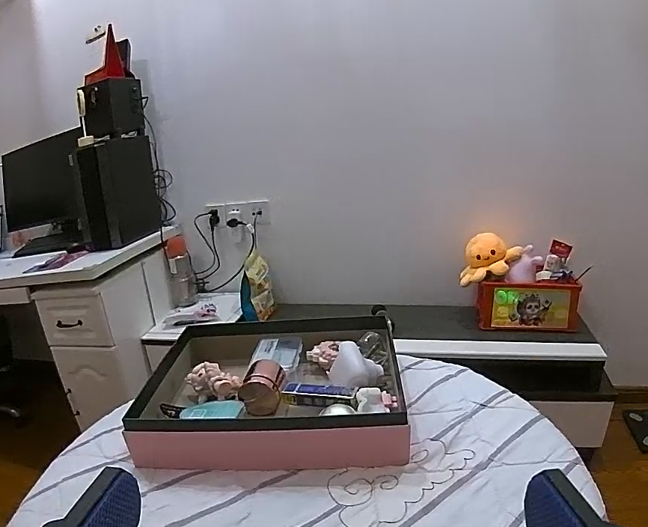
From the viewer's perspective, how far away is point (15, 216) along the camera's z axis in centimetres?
171.5

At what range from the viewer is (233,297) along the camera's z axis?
1697 millimetres

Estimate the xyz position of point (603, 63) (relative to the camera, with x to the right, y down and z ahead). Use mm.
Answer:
(934, -731, 1267)

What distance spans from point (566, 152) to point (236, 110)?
1.148 m

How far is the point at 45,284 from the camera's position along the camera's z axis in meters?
1.301

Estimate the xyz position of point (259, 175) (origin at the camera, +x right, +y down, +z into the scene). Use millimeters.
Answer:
(-231, -320, 1638)

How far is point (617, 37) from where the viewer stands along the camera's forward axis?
1.227 metres

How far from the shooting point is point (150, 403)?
47.6cm

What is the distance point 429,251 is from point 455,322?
0.270 meters

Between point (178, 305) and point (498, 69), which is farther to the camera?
point (178, 305)

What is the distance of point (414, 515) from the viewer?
1.100 feet

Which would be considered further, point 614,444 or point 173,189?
point 173,189

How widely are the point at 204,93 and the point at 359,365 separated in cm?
140.7

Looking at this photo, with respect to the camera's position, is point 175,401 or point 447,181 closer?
point 175,401

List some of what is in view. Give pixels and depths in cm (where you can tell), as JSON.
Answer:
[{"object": "blue patterned box", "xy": [318, 393], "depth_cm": 46.1}, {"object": "teal case", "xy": [209, 410]}, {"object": "low dark cabinet", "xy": [503, 346], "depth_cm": 126.7}, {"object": "copper tin", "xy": [264, 389], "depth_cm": 48.6}, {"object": "orange plush", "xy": [488, 257], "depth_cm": 136.9}]

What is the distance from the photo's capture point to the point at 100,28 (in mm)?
1345

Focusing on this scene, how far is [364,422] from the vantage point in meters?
0.394

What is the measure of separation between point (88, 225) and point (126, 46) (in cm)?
67.2
